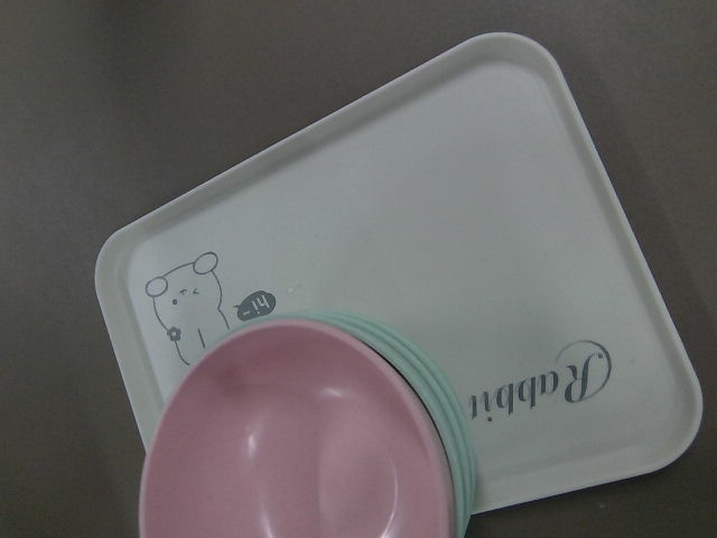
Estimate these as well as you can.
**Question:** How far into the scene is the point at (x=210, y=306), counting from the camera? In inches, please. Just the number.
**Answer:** 12.8

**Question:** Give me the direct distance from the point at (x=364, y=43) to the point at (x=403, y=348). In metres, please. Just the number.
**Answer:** 0.169

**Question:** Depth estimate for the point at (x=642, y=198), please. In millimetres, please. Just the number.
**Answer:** 242

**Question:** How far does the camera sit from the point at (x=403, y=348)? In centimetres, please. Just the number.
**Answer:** 26.0

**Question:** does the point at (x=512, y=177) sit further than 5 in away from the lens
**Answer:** yes

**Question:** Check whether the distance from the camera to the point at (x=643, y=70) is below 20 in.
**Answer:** yes

